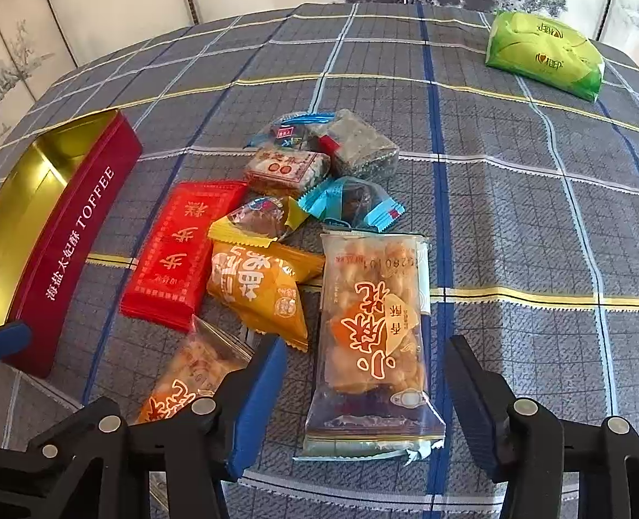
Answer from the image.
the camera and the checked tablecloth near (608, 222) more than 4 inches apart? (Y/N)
Y

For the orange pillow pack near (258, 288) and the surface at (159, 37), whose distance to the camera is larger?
surface at (159, 37)

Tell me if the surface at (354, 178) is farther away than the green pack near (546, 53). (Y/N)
N

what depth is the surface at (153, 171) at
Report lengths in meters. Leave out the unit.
0.264

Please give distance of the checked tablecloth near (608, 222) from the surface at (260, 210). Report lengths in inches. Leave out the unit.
9.4

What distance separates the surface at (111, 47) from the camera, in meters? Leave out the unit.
0.687

